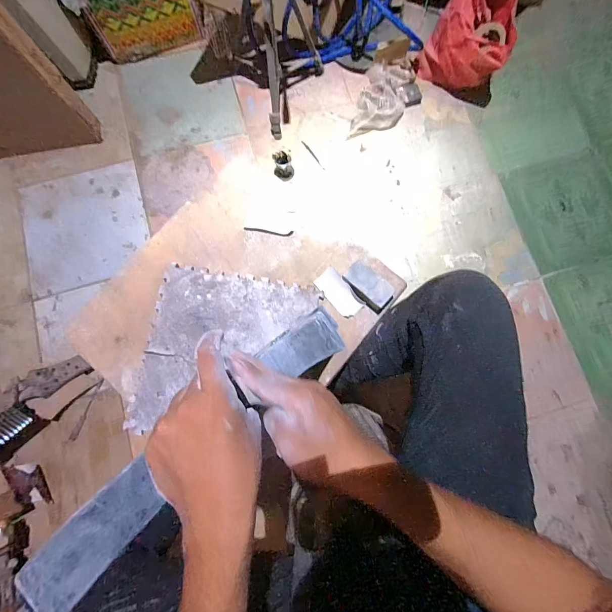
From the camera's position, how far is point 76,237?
1049mm

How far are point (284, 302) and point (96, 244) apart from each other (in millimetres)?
793

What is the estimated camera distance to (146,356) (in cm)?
59.5

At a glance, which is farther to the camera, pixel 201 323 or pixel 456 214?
pixel 456 214

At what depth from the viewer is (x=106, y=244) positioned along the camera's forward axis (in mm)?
1046

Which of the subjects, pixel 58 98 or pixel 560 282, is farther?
pixel 560 282

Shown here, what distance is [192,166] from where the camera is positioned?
109.9 cm

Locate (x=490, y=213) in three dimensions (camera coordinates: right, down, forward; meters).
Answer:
(0.632, -0.321, 1.071)

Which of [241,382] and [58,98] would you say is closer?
[241,382]

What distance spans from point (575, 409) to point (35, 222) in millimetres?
1783

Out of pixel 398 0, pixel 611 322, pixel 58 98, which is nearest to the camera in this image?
pixel 58 98

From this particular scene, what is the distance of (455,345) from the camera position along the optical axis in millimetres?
424

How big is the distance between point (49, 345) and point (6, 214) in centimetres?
45.7

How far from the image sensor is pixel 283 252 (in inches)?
25.01

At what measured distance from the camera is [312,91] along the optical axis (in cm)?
114.0

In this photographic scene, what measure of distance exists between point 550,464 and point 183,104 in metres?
1.67

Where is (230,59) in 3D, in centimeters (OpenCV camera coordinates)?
(-26.2, -86.9, 110.5)

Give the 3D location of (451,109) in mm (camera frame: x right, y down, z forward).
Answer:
(537, -727, 1143)

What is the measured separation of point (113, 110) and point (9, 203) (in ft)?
1.50

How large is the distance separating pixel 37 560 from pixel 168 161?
1157mm

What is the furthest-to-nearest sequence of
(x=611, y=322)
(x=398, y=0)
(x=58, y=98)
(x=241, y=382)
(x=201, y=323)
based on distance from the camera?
1. (x=398, y=0)
2. (x=611, y=322)
3. (x=58, y=98)
4. (x=201, y=323)
5. (x=241, y=382)

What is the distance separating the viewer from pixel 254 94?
1.13m

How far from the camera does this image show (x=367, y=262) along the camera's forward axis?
24.61 inches
